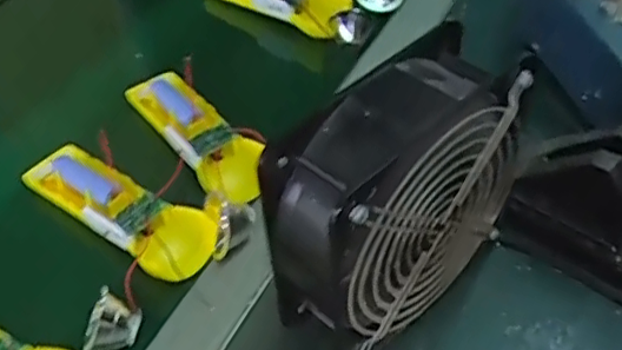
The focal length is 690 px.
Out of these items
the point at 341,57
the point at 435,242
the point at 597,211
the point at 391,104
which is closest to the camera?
the point at 391,104

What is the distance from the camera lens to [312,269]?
1.121 feet

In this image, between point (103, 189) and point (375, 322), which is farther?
point (103, 189)

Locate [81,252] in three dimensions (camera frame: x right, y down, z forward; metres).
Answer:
(-0.176, 0.060, 0.531)

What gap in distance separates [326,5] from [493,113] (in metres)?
0.247

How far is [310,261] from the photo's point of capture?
340 millimetres

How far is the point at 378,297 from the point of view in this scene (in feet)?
1.158

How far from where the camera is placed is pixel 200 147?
0.474 meters

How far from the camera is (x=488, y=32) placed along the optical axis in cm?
51.7

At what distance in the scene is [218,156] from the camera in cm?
47.5

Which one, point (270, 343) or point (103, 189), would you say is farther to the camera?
point (103, 189)

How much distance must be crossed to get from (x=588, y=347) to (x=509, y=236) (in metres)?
0.081

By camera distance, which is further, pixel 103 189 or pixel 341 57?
pixel 341 57

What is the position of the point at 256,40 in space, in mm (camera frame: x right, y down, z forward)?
(-47, -116, 599)

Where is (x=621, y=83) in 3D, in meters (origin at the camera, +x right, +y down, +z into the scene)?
(0.184, -0.054, 0.412)

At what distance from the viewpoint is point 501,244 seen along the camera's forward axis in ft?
1.421

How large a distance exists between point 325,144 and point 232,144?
0.558 ft

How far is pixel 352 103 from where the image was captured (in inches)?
12.35

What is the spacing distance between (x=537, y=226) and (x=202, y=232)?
209 mm

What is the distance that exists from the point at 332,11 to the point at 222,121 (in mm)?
128

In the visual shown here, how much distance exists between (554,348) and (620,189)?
9.6 centimetres

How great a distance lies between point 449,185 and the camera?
1.128ft

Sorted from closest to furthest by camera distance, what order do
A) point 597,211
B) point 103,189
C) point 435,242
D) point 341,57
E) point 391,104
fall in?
point 391,104 < point 435,242 < point 597,211 < point 103,189 < point 341,57
